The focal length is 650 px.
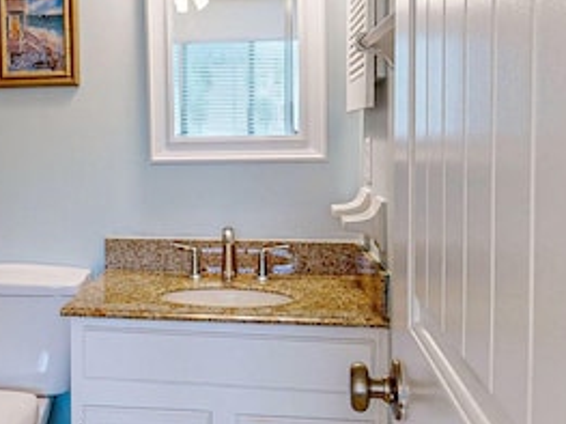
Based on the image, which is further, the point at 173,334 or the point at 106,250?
the point at 106,250

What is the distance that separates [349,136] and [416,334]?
1.47 m

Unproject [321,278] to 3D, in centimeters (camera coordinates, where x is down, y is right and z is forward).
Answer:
(21, 11, 223)

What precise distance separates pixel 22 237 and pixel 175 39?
89 centimetres

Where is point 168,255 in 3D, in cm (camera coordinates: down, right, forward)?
(15, -40, 222)

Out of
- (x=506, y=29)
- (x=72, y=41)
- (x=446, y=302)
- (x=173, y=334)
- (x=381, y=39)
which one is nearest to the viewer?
(x=506, y=29)

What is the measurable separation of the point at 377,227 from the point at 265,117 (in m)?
0.59

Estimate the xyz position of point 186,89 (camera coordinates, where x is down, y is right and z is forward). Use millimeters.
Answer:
(-424, -336, 2192)

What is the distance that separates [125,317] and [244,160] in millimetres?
740

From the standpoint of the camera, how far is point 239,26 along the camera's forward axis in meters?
2.17

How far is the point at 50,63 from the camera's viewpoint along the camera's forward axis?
2129 mm

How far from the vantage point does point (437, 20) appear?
2.16 feet

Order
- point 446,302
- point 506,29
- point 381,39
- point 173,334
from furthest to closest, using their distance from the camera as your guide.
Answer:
point 173,334
point 381,39
point 446,302
point 506,29

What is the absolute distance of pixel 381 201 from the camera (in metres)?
1.84

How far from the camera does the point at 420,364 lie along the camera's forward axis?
81 centimetres

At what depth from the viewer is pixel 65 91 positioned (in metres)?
2.17

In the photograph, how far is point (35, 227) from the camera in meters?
2.21

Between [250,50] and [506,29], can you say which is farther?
[250,50]

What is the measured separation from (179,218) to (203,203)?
3.9 inches

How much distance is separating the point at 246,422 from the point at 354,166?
0.91 metres

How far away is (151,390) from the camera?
5.82ft

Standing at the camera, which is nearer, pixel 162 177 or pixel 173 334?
pixel 173 334

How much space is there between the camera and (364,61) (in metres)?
1.80
